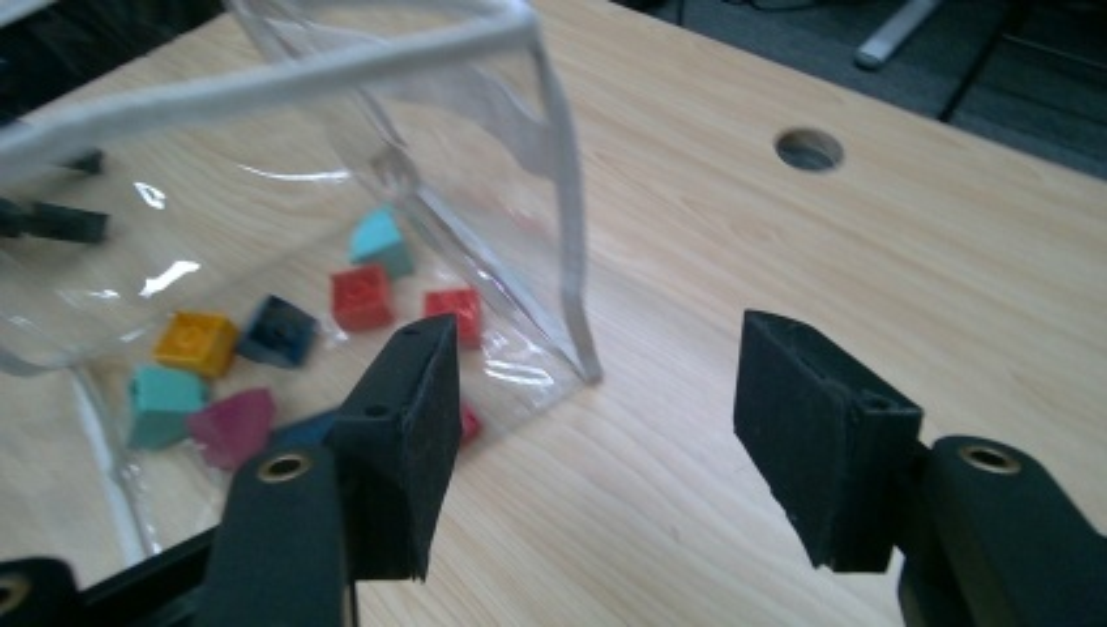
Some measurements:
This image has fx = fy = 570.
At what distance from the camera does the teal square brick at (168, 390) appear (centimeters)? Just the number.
30.2

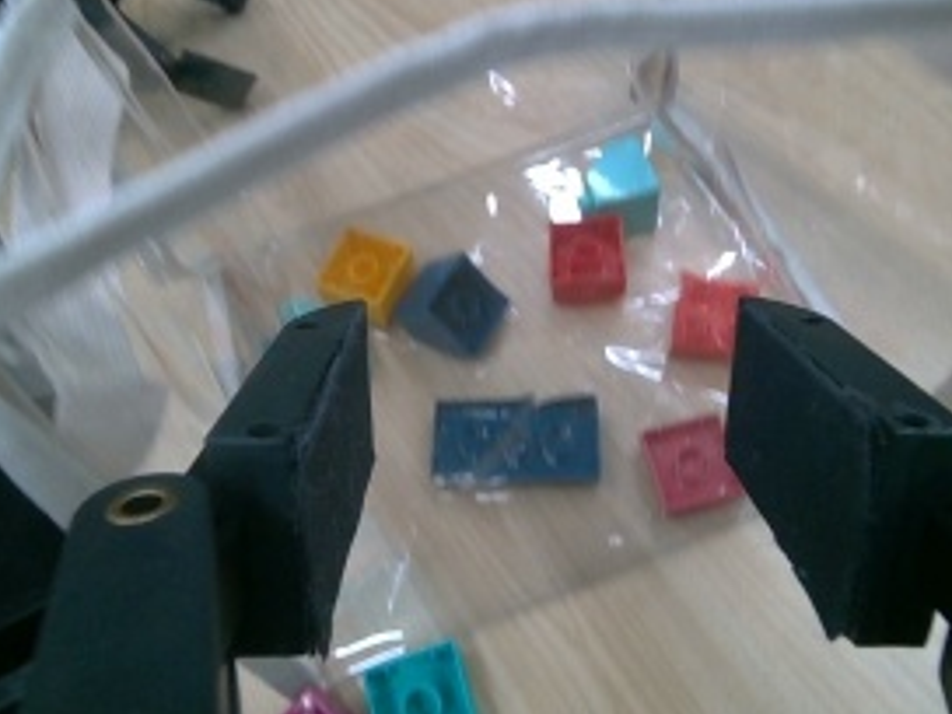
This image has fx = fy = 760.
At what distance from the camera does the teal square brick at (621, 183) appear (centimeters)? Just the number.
32.1

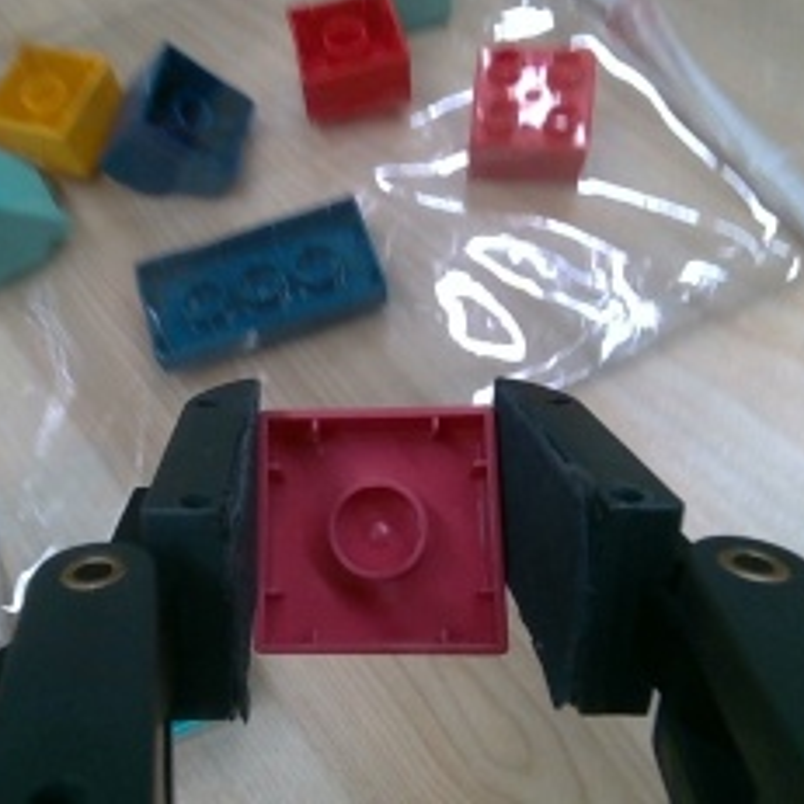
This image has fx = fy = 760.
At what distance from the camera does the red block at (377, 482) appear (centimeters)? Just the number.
9.4

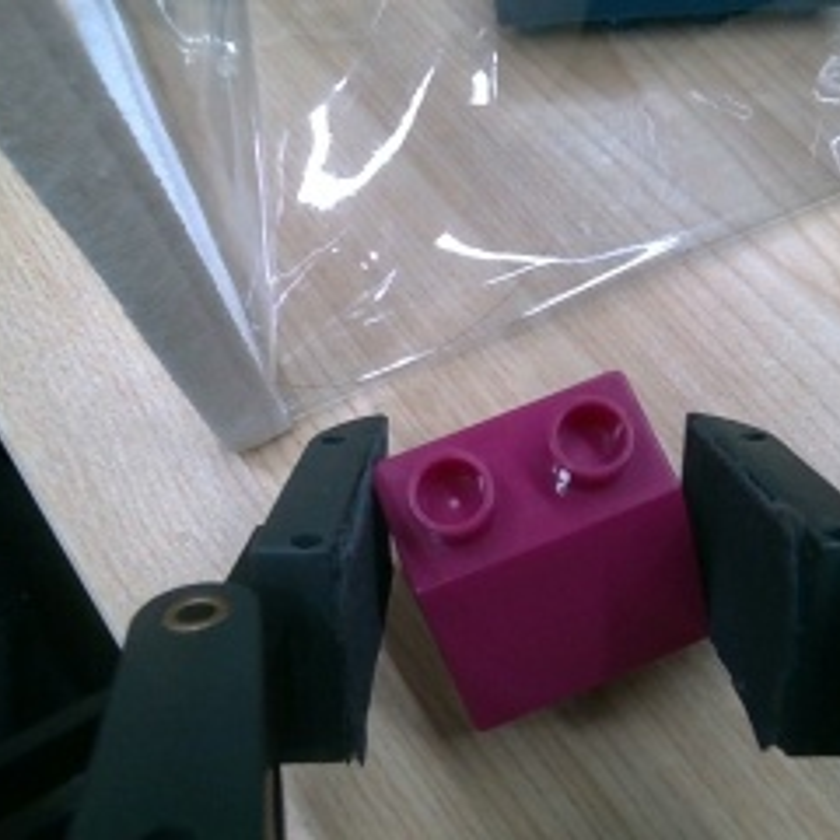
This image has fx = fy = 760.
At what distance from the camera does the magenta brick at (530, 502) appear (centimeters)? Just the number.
8.0

